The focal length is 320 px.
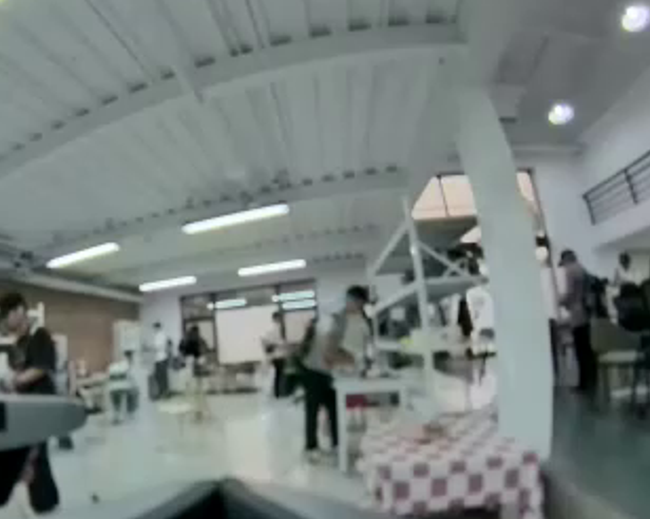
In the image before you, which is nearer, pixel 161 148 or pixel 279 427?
pixel 161 148

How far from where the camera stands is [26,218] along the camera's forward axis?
276.8 cm

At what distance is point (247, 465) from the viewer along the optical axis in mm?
2482

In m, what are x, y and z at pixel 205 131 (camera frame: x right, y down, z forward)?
(-0.940, -1.115, 2.540)

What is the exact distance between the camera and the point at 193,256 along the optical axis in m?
5.134

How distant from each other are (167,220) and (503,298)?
11.751 feet

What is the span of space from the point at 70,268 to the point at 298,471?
4917 millimetres

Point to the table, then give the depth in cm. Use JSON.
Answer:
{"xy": [461, 465], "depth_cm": 102.9}

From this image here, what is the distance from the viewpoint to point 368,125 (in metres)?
2.955

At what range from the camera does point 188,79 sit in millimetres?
1642

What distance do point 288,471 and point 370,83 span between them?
3.189 meters

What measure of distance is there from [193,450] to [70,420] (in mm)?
3502

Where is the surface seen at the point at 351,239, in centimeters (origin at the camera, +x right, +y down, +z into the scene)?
(43.4, -33.0, 546.4)

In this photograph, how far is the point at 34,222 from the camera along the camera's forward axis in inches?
115.56

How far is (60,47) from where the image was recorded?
132.8 cm

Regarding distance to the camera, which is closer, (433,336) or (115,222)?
(433,336)

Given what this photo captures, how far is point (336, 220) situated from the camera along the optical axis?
5.158 metres

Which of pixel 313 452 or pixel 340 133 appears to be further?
pixel 340 133
